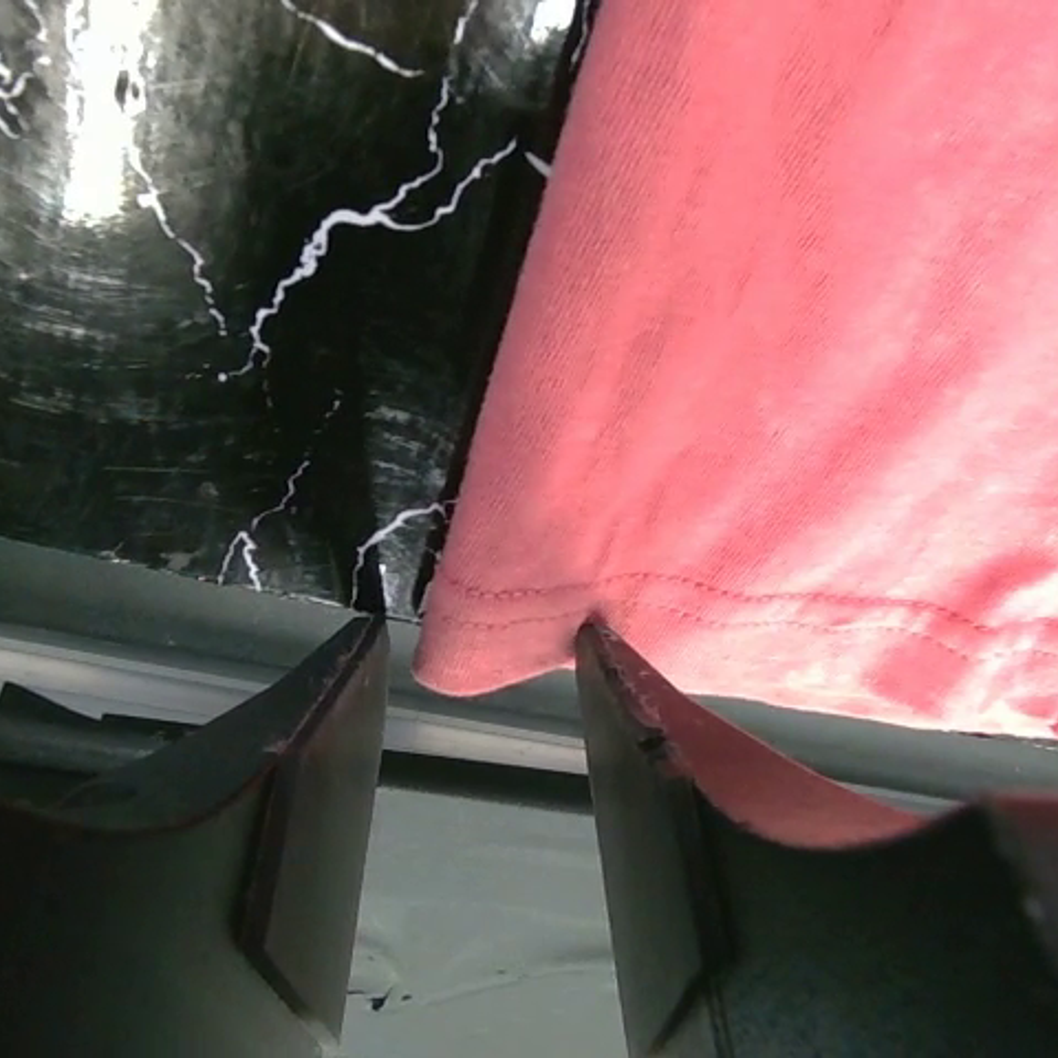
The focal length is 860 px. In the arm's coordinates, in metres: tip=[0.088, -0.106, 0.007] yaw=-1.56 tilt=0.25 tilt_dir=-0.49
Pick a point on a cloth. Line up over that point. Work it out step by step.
Cloth: at (838, 413)
Spot straight below the gripper: (481, 648)
Offset right in the image ~ 0.052 m
Offset up in the image ~ 0.044 m
Image right, in the arm's axes = (cos(yaw), sin(yaw)) = (cos(-1.56), sin(-1.56)) = (0.011, -1.000)
Image up, in the arm's axes = (-sin(yaw), cos(yaw)) = (1.000, 0.011)
Move = offset right * image right + offset up * image up = 0.052 * (0.011, -1.000) + 0.044 * (1.000, 0.011) = (0.045, -0.052) m
Goal = tip + move = (0.088, -0.106) + (0.045, -0.052) = (0.133, -0.158) m
Distance to move = sqrt(0.045**2 + (-0.052)**2) = 0.069 m
Lined up to begin with (within 0.02 m)? 0.069 >= 0.02, so no
